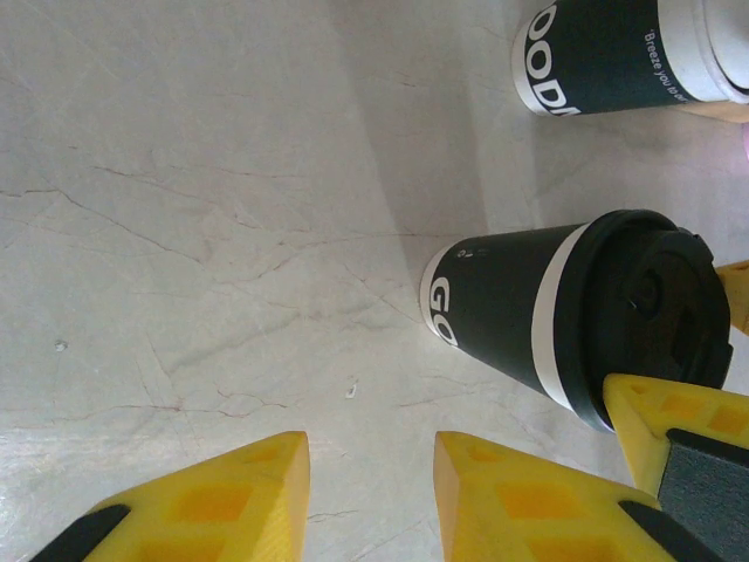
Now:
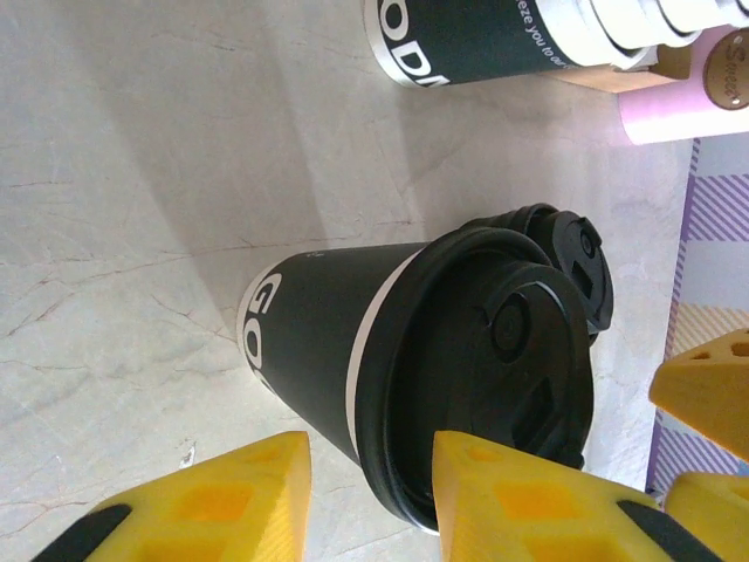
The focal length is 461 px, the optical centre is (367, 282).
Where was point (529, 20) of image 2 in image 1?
[658, 66]
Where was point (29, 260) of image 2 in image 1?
[275, 227]
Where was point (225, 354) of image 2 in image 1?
[385, 315]
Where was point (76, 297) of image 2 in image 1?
[298, 257]
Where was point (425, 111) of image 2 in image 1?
[554, 136]
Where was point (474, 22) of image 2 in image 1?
[609, 67]
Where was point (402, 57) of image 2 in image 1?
[541, 92]
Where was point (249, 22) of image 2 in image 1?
[427, 66]
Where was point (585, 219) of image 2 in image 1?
[698, 236]
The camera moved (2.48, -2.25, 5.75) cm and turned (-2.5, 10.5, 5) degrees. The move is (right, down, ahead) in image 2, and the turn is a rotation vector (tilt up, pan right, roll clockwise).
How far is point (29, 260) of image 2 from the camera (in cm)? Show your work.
Same point in image 1: (275, 227)
Lens distortion: small
Corrected for the turn = (275, 227) rotated by (2.5, -10.5, -5) degrees = (176, 215)
Shift in x = 176 - 29 = 147 px
Pixels from centre = 176 - 367 = -191 px
Depth = (focal length × move right - pixels from centre × move ahead) / shift = (461 × 2.48 - (-191) × 5.75) / 147 = (1143.28 - (-1098.25)) / 147 = 2241.53 / 147 = 15.2 cm
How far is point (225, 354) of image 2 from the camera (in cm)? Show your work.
Same point in image 1: (385, 315)
Lens distortion: small
Corrected for the turn = (385, 315) rotated by (2.5, -10.5, -5) degrees = (302, 297)
Shift in x = 302 - 225 = 77 px
Pixels from centre = 302 - 367 = -65 px
Depth = (focal length × move right - pixels from centre × move ahead) / shift = (461 × 2.48 - (-65) × 5.75) / 77 = (1143.28 - (-373.75)) / 77 = 1517.03 / 77 = 19.7 cm
